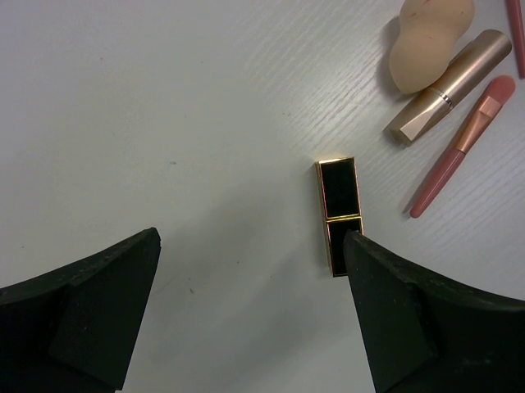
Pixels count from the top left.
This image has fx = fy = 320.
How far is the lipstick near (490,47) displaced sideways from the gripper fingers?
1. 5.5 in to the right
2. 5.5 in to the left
1. 5.5 in to the right
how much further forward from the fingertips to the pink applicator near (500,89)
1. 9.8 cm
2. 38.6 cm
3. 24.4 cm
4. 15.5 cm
1. 9.8 cm
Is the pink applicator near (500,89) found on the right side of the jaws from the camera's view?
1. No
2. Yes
2. Yes
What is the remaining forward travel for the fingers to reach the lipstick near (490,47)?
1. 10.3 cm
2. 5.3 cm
1. 10.3 cm
